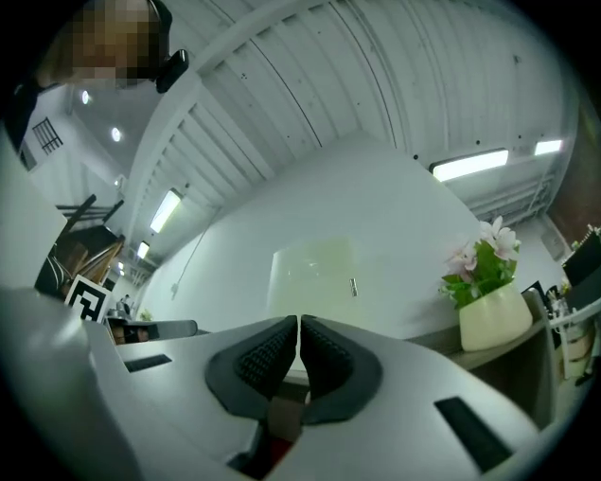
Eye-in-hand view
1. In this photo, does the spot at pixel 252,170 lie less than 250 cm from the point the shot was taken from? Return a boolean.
True
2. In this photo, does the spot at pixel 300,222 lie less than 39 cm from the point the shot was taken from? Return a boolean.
False
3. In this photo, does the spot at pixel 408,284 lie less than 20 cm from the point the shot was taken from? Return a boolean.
False
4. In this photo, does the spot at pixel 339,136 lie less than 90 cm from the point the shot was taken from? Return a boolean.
False
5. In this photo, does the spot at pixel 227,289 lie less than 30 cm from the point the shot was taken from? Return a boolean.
False
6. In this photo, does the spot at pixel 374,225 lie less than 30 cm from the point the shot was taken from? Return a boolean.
False
